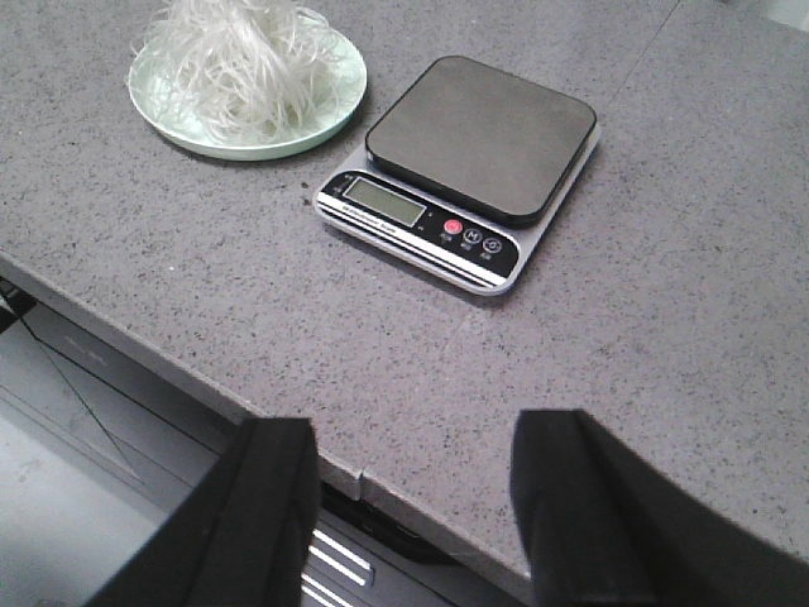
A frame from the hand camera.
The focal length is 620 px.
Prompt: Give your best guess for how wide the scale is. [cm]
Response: Maybe 14.2 centimetres.

